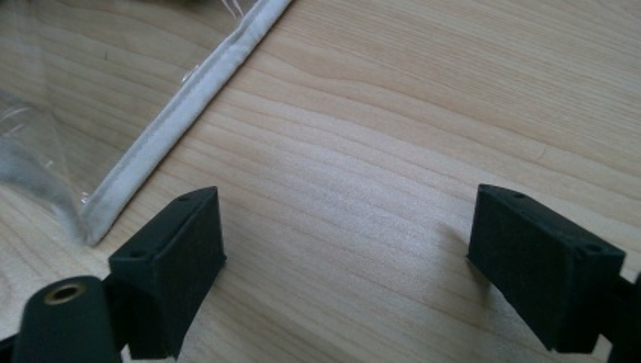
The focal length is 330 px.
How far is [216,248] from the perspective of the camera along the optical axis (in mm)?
87

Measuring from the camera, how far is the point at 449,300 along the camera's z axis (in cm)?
10.2

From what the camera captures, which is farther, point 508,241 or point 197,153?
point 197,153

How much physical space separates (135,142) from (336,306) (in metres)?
0.096

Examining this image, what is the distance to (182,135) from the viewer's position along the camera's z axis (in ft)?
0.429

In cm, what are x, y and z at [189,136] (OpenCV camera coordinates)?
(-5.2, -1.8, 13.1)

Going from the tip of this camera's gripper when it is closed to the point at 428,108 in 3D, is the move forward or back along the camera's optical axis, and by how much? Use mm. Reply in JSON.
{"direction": "forward", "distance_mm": 26}

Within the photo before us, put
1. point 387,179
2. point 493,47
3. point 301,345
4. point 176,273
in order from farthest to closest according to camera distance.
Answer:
point 493,47 > point 387,179 > point 301,345 > point 176,273

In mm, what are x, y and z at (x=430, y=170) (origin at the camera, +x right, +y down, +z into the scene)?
(42, -4, 124)

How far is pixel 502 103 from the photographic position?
0.139 m

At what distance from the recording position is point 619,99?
0.457 ft

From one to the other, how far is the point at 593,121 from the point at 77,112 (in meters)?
0.214

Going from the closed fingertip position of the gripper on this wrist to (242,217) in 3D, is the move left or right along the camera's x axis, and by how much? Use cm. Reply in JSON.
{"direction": "left", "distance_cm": 3.6}

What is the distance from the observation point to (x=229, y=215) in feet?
0.380

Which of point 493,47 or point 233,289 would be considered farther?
point 493,47

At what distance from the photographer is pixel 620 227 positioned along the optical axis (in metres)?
0.113

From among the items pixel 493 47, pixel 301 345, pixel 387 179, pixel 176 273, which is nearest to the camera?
pixel 176 273

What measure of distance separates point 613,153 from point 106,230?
0.189 metres

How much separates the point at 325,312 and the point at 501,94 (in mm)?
116

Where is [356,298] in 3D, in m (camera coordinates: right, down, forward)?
(0.011, 0.037, 0.102)

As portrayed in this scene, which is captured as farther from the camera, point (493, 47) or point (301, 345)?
point (493, 47)

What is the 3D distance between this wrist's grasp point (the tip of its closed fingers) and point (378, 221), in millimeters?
14

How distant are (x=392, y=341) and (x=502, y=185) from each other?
69 millimetres

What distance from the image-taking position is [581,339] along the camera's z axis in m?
0.063

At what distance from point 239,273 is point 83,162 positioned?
0.076 meters

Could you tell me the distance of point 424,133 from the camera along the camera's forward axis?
0.132 meters

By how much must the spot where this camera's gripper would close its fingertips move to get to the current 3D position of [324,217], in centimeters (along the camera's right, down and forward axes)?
(-0.7, 0.6, 0.3)
